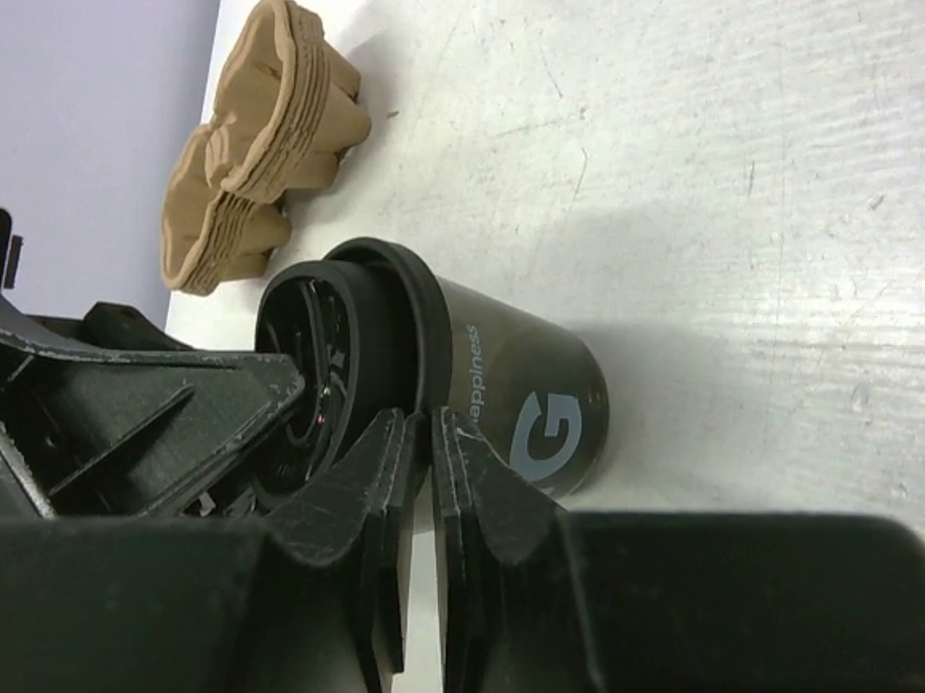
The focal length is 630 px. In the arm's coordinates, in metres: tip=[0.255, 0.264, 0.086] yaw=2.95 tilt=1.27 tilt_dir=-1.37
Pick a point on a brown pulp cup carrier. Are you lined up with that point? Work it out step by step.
Brown pulp cup carrier: pixel (281, 125)
Going straight down, the gripper lands at: (487, 407)
Gap right in the image: about -0.169 m
Gap up in the image: about 0.162 m
Image right, in the arm's axes = (cos(yaw), sin(yaw)) = (cos(2.95), sin(2.95)) = (-0.982, 0.190)
Image up, in the arm's axes = (-sin(yaw), cos(yaw)) = (-0.190, -0.982)
Move = gap right * image right + gap up * image up = -0.169 * (-0.982, 0.190) + 0.162 * (-0.190, -0.982) = (0.135, -0.191) m
Goal = tip + move = (0.255, 0.264) + (0.135, -0.191) = (0.390, 0.073) m
Distance to move = sqrt(0.135^2 + (-0.191)^2) = 0.234 m
Lined up (within 0.02 m)? 0.234 >= 0.02, so no
